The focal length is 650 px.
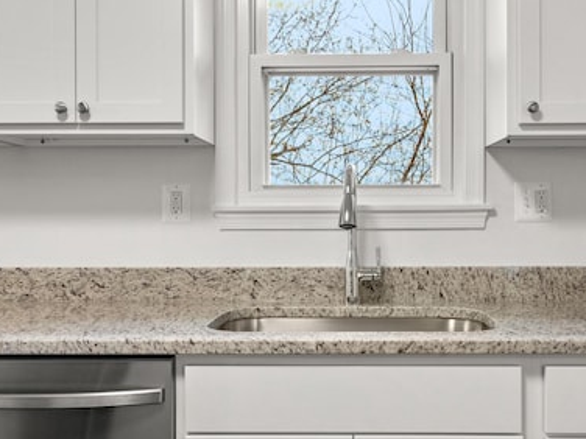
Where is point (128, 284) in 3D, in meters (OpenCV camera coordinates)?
(-0.52, 0.21, 2.10)

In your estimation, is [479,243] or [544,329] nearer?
[544,329]

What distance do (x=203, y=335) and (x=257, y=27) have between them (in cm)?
113

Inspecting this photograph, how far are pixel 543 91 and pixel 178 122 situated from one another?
99cm

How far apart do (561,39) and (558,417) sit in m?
0.98

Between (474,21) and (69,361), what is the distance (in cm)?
154

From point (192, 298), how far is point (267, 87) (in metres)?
0.73

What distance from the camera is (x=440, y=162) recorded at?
2094mm

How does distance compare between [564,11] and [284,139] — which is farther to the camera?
[284,139]

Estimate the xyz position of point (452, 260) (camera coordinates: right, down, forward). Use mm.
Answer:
(512, 132, 2045)

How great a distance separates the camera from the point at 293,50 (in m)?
2.17

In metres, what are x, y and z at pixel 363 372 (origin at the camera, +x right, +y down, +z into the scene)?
(0.16, 0.34, 1.44)

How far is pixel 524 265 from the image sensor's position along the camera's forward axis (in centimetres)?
201

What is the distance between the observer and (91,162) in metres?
2.13

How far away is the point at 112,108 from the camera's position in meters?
1.80

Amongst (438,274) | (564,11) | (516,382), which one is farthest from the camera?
(438,274)

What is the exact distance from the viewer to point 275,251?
2.09 metres

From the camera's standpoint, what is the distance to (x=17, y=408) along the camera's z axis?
1458mm

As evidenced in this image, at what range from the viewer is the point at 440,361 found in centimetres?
142

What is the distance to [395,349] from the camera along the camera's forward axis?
1.42 m

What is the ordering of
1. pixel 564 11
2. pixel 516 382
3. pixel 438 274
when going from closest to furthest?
pixel 516 382, pixel 564 11, pixel 438 274

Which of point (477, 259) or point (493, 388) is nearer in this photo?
point (493, 388)

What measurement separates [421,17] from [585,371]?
4.19ft
